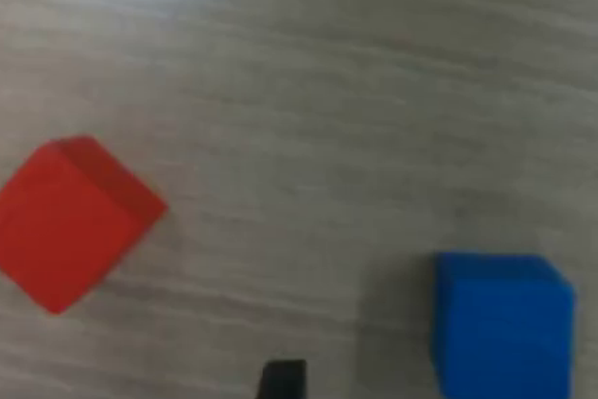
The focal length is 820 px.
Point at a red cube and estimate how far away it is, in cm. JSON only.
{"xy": [65, 223], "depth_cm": 16.6}
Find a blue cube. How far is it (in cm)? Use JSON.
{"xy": [503, 326], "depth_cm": 16.7}
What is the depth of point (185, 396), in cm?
19.3
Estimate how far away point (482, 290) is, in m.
0.167
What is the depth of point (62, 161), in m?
0.166
